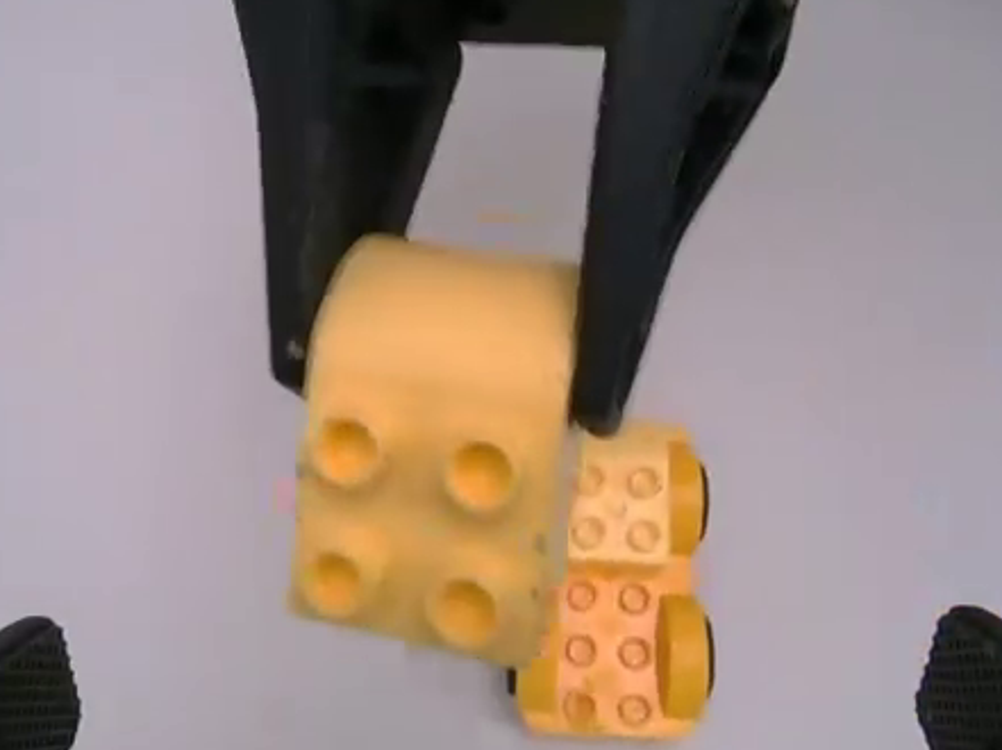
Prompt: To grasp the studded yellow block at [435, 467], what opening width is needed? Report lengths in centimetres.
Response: About 3.1 centimetres

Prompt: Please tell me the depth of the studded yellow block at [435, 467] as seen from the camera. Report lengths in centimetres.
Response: About 10.2 centimetres

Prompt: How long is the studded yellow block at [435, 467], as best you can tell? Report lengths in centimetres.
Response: About 4.8 centimetres

